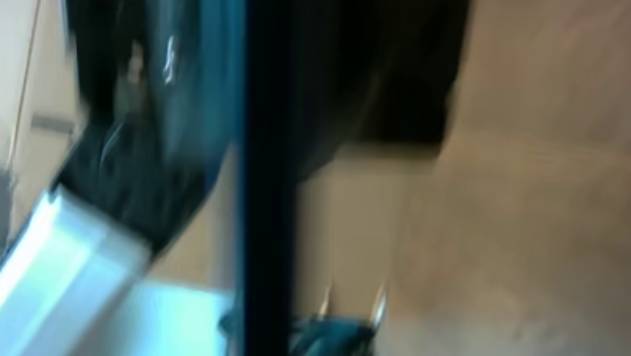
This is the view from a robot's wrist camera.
> please estimate depth for the spot at pixel (0, 94)
Use inches.
31.6 in.
> Find the real distance, not the image one, between the spot at pixel (589, 339) and the spot at pixel (346, 250). Use inches.
21.6 in.
> What distance separates the spot at pixel (589, 339) from the camera, in inches?
15.2 in.
> What is the true 3D distance from the spot at pixel (620, 287) to the spot at pixel (511, 317), in inches?
5.8 in.
> Which is farther away in this picture, the spot at pixel (346, 250) or the spot at pixel (537, 38)?
The spot at pixel (346, 250).
